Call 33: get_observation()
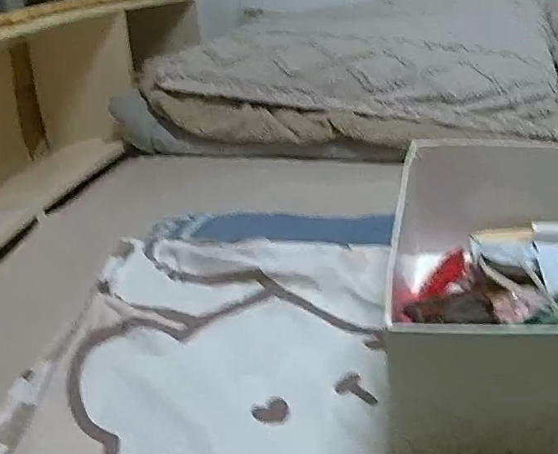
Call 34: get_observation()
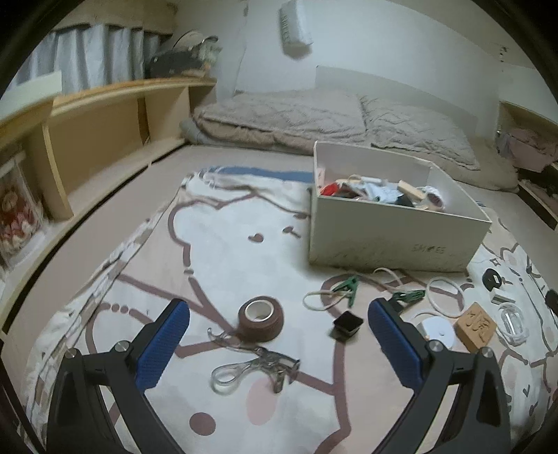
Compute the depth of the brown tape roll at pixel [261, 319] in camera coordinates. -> 20.2 centimeters
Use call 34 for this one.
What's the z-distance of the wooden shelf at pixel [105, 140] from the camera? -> 57.2 centimeters
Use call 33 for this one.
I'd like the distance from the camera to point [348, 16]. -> 95.6 centimeters
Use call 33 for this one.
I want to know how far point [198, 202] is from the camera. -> 69.3 centimeters
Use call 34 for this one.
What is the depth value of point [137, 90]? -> 43.6 centimeters
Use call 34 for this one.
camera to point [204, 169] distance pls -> 56.7 centimeters
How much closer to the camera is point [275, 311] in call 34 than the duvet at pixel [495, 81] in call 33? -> 54.0 centimeters
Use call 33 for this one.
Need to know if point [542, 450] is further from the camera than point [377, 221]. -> No
